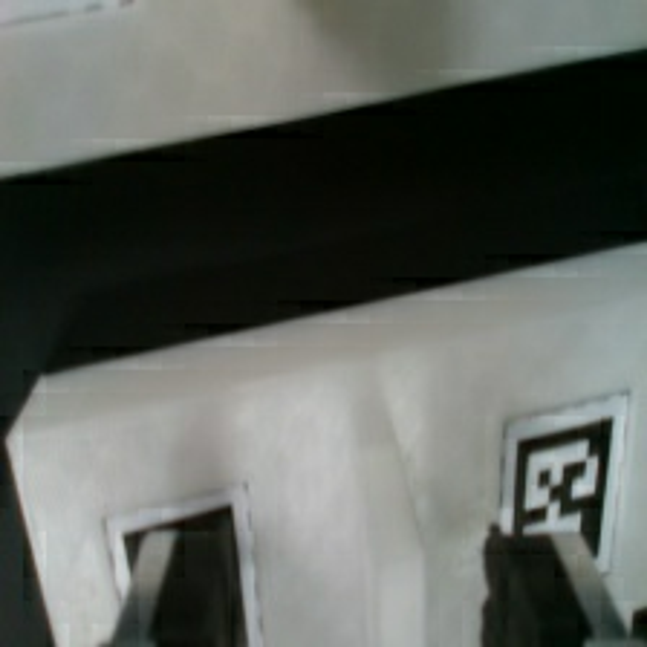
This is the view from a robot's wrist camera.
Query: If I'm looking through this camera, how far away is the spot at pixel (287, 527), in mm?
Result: 87 mm.
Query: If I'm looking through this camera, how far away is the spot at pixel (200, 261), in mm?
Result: 86 mm.
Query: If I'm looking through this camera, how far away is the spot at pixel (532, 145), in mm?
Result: 88 mm.
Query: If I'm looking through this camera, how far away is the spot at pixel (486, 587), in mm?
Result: 96 mm.
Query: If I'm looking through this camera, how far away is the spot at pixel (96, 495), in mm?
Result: 80 mm.
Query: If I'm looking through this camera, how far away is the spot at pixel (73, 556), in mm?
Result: 82 mm.
